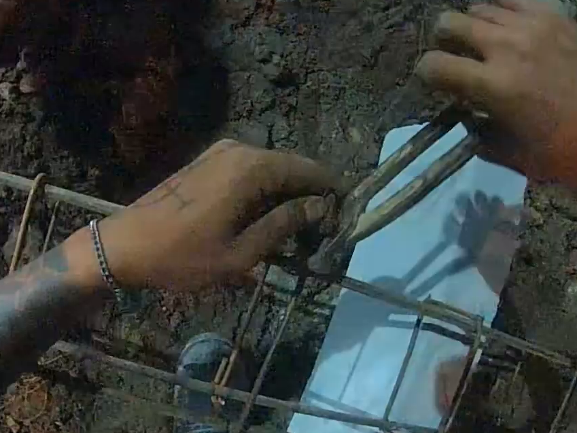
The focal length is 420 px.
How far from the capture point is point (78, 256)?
7.45 inches

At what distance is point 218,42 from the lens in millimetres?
530

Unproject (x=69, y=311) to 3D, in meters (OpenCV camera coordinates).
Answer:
(-0.294, 0.125, 0.500)

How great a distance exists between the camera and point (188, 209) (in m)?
0.196

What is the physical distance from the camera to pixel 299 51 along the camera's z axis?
55.7 centimetres

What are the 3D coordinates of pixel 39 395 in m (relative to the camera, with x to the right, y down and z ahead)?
(-0.345, 0.252, 0.475)

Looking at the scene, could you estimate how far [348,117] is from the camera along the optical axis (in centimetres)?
58.7

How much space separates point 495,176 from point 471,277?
0.116 metres

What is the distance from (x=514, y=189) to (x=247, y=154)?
1.223ft

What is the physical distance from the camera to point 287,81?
0.553 m

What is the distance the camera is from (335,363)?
541mm

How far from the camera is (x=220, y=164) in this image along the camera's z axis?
207 mm

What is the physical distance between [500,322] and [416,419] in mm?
377

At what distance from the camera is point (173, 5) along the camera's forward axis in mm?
518

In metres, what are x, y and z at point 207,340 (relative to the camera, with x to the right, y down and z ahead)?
(-0.095, 0.149, 0.482)
